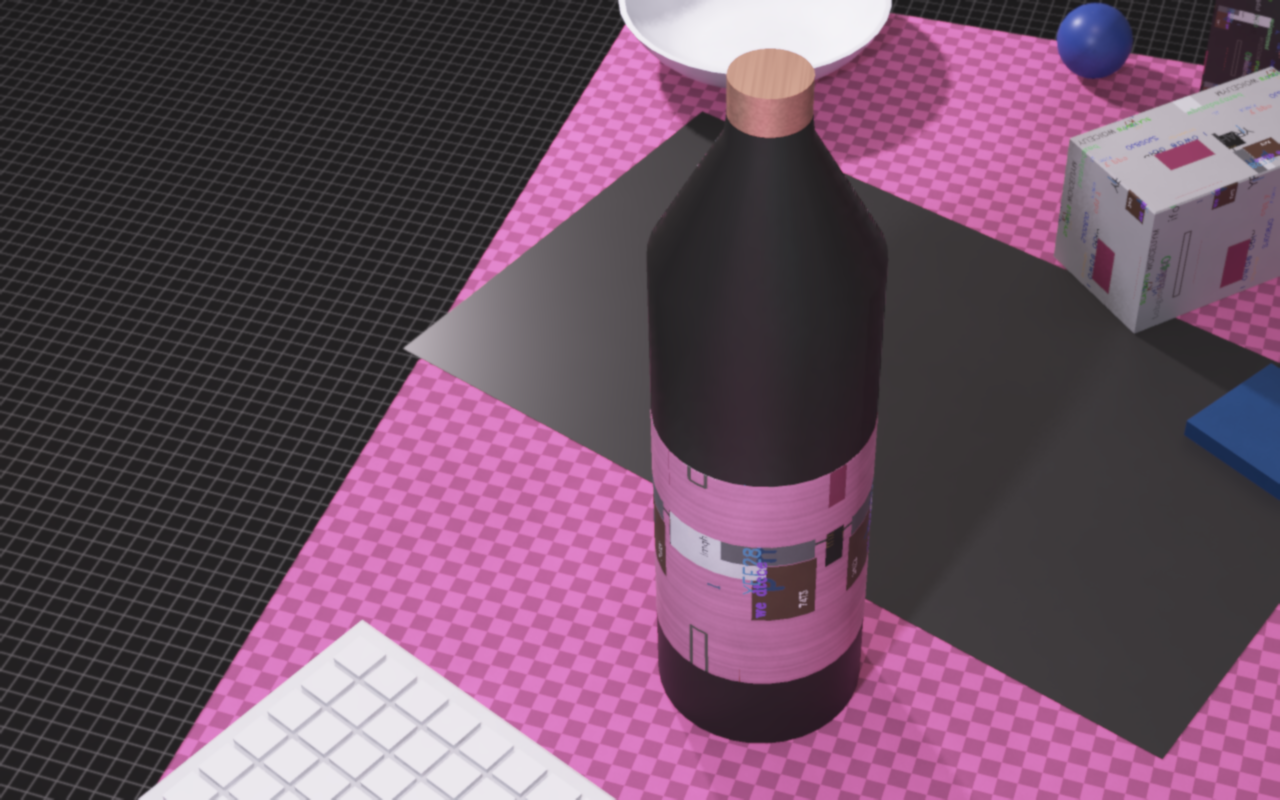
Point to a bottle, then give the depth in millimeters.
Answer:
[764,416], 793 millimeters

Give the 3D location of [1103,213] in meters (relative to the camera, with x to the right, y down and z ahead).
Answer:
(0.231, -0.093, 1.093)

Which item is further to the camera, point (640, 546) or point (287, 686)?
point (640, 546)

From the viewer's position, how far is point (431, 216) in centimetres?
265.4

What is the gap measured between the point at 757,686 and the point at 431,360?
0.291 meters

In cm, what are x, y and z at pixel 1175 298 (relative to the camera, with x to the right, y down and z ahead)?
(27.0, -5.1, 110.3)

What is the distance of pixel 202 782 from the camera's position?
896 mm

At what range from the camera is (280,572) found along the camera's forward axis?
2.237 metres

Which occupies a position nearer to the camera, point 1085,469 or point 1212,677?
point 1212,677

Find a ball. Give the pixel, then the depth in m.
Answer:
(1094,41), 1.237 m

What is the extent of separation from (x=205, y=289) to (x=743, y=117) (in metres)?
1.903

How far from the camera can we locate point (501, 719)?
36.27 inches

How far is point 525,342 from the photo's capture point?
3.650 feet

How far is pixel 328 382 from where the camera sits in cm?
244.3

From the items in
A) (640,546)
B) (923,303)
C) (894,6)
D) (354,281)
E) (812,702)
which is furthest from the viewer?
(894,6)

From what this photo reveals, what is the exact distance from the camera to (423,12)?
297.8 centimetres

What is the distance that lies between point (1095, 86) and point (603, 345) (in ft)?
1.163

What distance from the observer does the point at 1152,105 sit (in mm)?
1247

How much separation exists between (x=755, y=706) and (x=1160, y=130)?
389 mm
